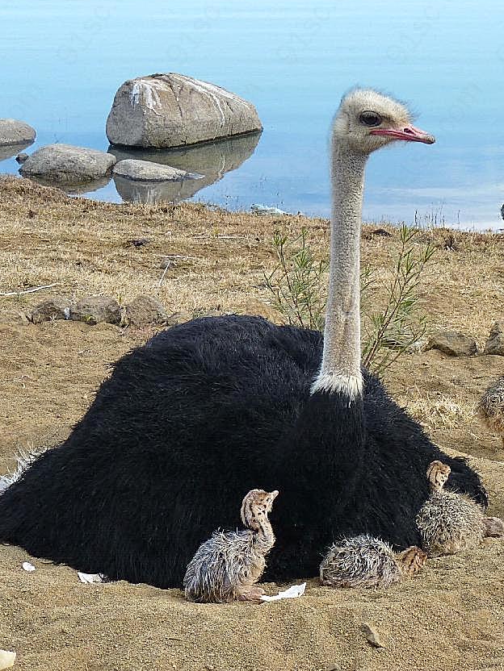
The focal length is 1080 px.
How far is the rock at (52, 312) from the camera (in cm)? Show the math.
Opposite edges: (28, 313), (70, 307)
Physical span ≈ 39.6 cm
Apparent span = √((70 − 28)² + (313 − 307)²) = 42 px
Depth = focal length × physical span / apparent span = 1080 × 39.6 / 42 = 1018.3 cm
